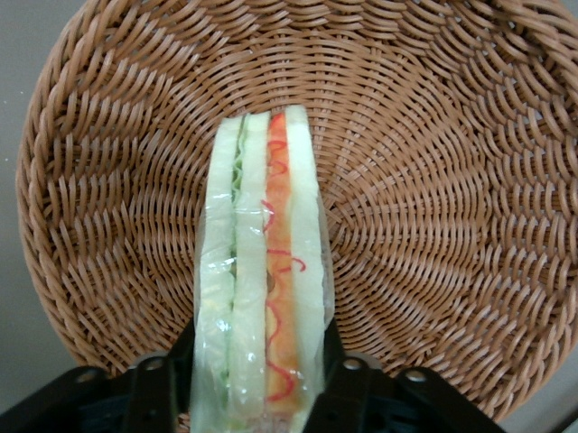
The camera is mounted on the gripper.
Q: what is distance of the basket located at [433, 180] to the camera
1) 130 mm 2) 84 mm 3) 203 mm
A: 3) 203 mm
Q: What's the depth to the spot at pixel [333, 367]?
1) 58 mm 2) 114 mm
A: 2) 114 mm
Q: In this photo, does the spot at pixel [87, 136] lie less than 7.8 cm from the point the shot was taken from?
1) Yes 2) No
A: 2) No
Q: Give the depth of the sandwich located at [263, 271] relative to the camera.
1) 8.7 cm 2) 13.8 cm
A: 2) 13.8 cm
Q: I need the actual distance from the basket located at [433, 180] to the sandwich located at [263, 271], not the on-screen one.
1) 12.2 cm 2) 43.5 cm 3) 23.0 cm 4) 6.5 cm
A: 1) 12.2 cm
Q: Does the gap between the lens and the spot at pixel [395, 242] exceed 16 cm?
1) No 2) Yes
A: 2) Yes
